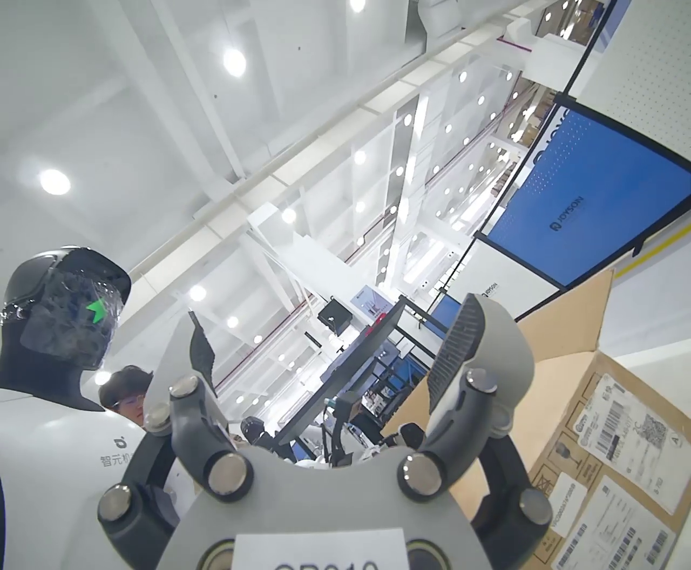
Identify the one closer to the camera: the spot at <97, 143> or the box at <594, 421>. Use a full sentence.
Comparing the spot at <97, 143> and the box at <594, 421>, the smaller distance from the camera belongs to the box at <594, 421>.
How far into the scene is the spot at <480, 324>, counting from the camera? No need to be exact. Tell me briefly.
The depth at the spot at <480, 324> is 3 inches.
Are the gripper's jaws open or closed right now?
Open, nothing between them
What's the depth to the spot at <114, 127>? No need to be exact. Use a full sentence.
In camera coordinates, the spot at <114, 127> has a depth of 105 inches.
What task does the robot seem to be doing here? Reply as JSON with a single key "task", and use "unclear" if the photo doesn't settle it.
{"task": "unclear"}
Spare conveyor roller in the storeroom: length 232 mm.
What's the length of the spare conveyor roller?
The spare conveyor roller is 232 mm long.
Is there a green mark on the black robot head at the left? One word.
Yes
